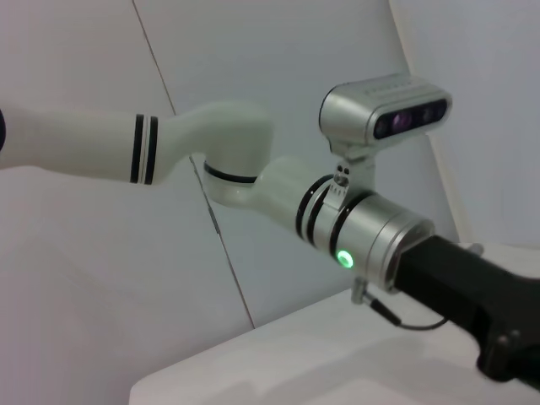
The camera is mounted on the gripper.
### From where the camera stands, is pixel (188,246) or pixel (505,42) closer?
Pixel (505,42) is closer to the camera.

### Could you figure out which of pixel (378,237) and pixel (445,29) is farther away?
It would be pixel (445,29).

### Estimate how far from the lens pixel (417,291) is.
That's 360mm.

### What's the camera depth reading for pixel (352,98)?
The depth is 358mm.

